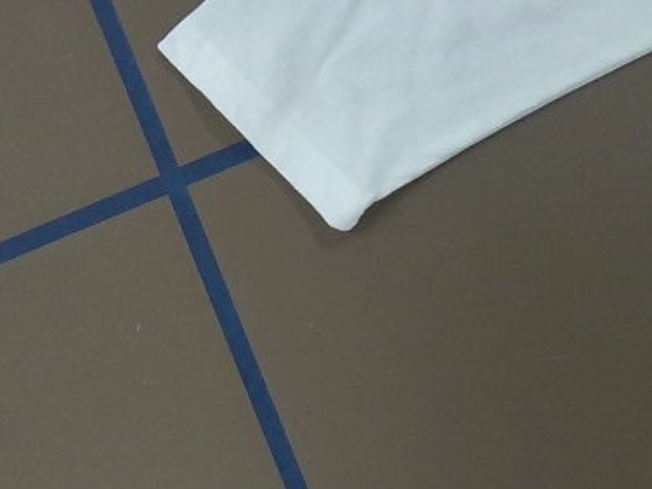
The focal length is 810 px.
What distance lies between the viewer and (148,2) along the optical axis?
1.273ft

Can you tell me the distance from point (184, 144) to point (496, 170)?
5.86 inches

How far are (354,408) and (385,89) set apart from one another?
15.2 centimetres

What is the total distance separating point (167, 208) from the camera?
1.271 ft

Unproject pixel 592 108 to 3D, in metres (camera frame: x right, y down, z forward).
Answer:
(0.123, -0.063, 0.379)

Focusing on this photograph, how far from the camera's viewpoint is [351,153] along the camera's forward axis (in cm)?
38.1

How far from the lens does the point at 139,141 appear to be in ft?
1.273

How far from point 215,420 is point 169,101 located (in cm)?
15.5

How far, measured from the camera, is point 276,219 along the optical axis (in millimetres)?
385

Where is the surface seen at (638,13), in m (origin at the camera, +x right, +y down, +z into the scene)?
(0.144, -0.107, 0.377)

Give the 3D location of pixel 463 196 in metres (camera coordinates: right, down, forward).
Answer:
(0.065, -0.022, 0.382)

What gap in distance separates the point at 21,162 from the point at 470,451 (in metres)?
0.257

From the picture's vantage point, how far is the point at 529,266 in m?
0.380

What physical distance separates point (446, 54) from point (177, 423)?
0.217 meters

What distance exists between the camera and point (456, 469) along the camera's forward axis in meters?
0.381

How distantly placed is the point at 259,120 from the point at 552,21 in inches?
5.67

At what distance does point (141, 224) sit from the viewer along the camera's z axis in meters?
0.388

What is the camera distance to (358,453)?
38.3cm
